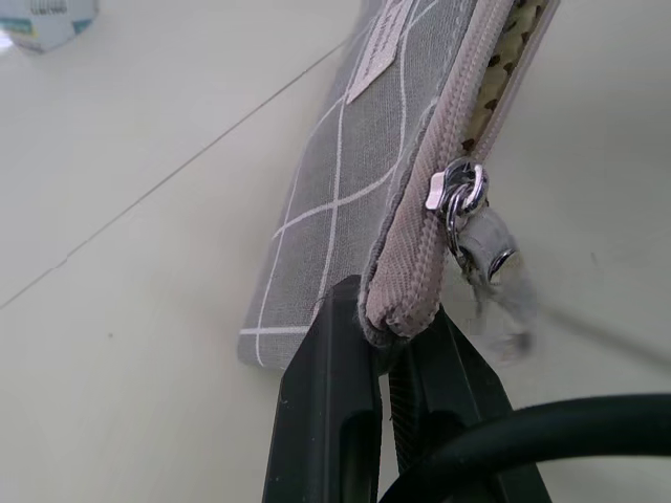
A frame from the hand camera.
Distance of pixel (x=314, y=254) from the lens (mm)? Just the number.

134

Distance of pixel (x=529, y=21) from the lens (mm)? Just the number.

81

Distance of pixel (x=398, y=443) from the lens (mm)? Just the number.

68

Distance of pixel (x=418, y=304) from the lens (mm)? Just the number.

62

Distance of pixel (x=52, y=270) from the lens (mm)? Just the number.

249

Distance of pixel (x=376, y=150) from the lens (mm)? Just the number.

119

